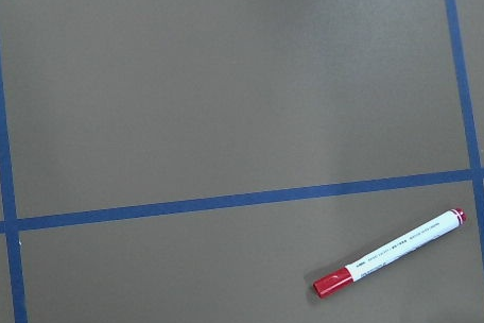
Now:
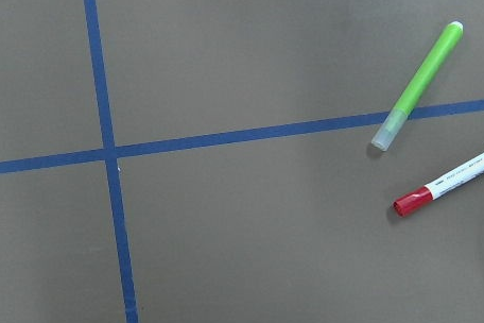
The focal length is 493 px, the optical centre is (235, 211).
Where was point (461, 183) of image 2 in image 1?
[383, 265]
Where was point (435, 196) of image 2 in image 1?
[356, 278]
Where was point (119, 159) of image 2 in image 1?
[21, 233]
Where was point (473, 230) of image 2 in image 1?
[397, 312]
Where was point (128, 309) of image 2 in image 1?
out of view
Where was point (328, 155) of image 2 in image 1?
[247, 231]
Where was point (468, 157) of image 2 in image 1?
[394, 236]
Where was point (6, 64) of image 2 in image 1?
out of view
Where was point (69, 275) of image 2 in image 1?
out of view
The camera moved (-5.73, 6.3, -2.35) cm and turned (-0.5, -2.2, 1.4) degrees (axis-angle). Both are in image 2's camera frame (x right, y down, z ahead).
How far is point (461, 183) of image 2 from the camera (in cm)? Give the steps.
In image 1: (383, 265)
Lens distortion: small
With the camera's turn undone = (383, 265) rotated by (0.5, 2.2, -1.4) degrees = (405, 257)
Disparity in y = 257 - 183 = 74 px
Pixels from centre = 257 - 211 = 46 px
Depth = (focal length × move down - pixels from centre × move ahead) / disparity = (493 × 6.3 - 46 × (-2.35)) / 74 = (3105.9 - (-108.1)) / 74 = 3214 / 74 = 43.4 cm
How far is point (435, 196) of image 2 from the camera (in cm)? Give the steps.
In image 1: (356, 278)
Lens distortion: small
With the camera's turn undone = (356, 278) rotated by (0.5, 2.2, -1.4) degrees = (378, 271)
Disparity in y = 271 - 196 = 75 px
Pixels from centre = 271 - 211 = 60 px
Depth = (focal length × move down - pixels from centre × move ahead) / disparity = (493 × 6.3 - 60 × (-2.35)) / 75 = (3105.9 - (-141)) / 75 = 3246.9 / 75 = 43.3 cm
